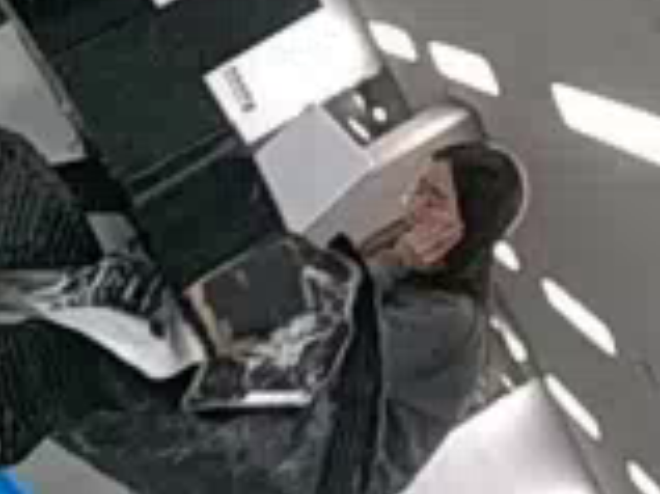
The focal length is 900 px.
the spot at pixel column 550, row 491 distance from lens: 7807mm
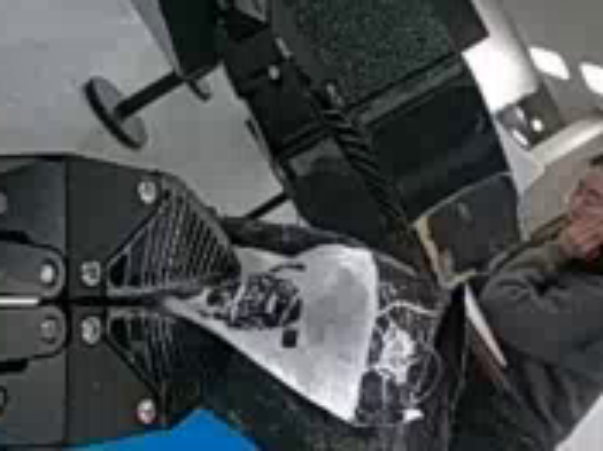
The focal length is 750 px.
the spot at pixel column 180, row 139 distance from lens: 3850mm
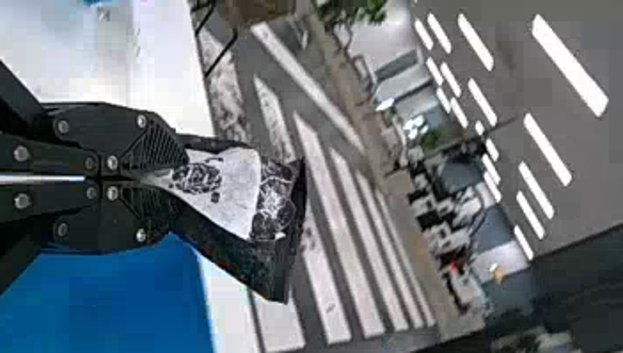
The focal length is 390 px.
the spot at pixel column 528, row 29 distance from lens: 4192mm
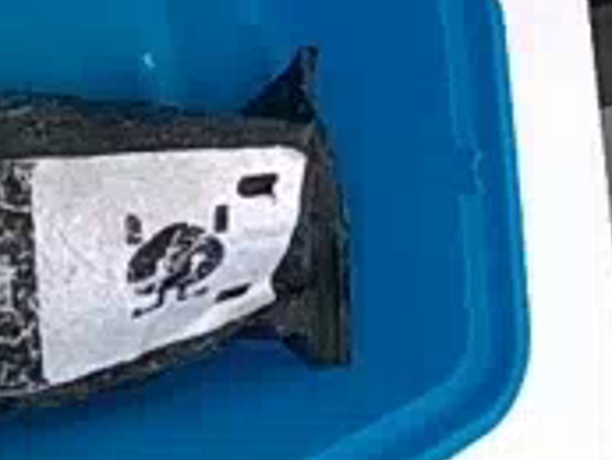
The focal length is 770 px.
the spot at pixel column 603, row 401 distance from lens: 409mm
